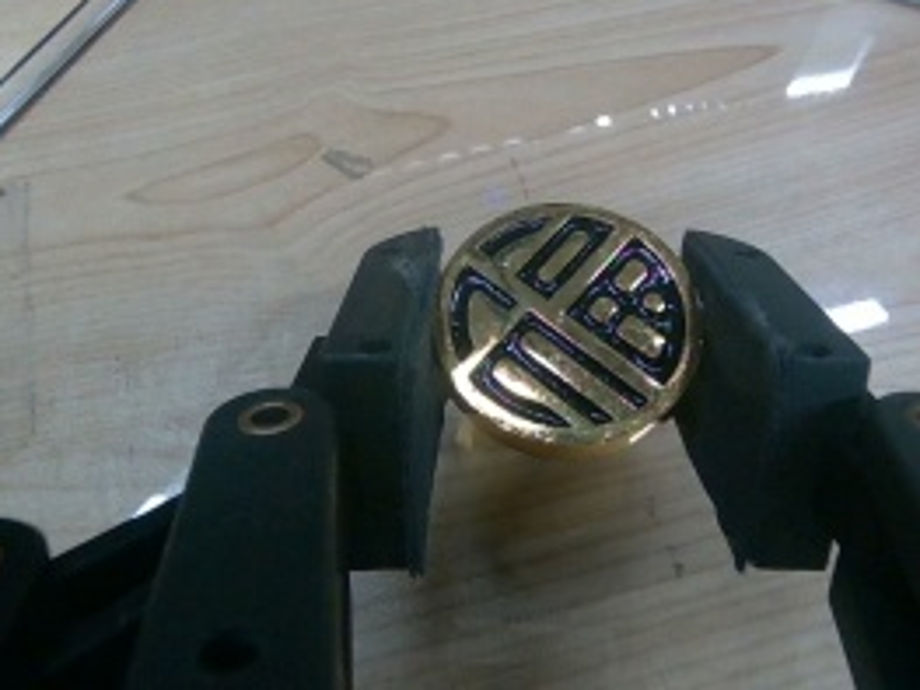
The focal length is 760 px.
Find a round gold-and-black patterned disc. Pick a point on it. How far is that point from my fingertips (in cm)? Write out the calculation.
Where the fingertips would meet: at (554, 320), depth ≈ 11.4 cm
Round gold-and-black patterned disc: at (564, 327), depth ≈ 8.5 cm
Forward = object depth - fingertip depth = 8.5 - 11.4 = -2.9 cm
Right of the fingertips ≈ -0.1 cm
Down from the fingertips ≈ -0.1 cm
Total distance = √(forward² + right² + down²) = √((-2.9)² + (-0.1)² + (-0.1)²) = 2.9 cm
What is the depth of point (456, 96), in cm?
15.6
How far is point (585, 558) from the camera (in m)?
0.111
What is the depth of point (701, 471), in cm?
9.2
